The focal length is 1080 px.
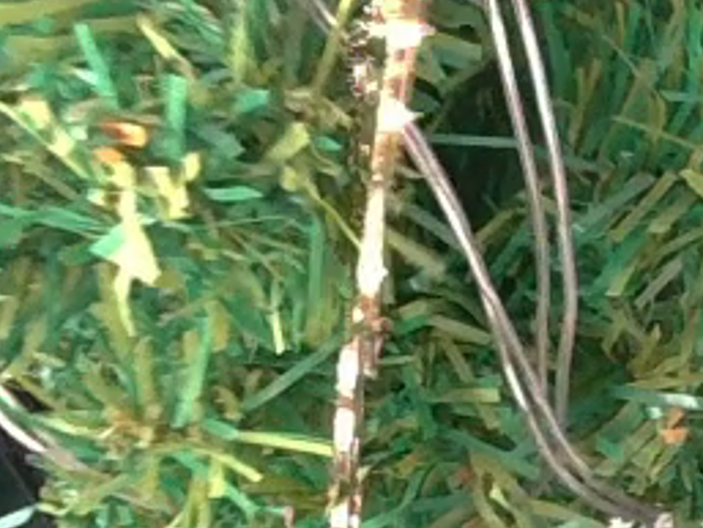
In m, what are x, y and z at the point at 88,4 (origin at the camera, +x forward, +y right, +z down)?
(0.124, -0.031, -0.031)

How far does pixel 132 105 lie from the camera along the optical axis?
0.104m

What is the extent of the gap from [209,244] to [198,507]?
0.053 m

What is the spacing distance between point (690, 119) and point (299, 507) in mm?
72

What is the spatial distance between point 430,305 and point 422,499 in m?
0.028

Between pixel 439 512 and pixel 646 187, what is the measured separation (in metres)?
0.049

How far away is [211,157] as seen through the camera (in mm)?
102

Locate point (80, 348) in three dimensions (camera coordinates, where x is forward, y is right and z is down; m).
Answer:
(0.153, -0.039, 0.012)

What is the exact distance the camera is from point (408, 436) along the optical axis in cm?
14.0

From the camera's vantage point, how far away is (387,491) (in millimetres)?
138

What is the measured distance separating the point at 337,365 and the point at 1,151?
60 mm

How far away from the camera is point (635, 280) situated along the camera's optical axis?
13.6 cm

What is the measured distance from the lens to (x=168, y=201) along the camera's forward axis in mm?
102

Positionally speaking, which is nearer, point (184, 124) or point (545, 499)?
point (184, 124)

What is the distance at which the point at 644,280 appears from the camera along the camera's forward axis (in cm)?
13.6

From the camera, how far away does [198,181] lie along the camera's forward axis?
0.103m

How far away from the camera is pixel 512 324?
0.440 ft

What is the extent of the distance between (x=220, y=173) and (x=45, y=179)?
5.4 cm

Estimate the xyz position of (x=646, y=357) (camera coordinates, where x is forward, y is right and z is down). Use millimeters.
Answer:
(136, 37, 12)
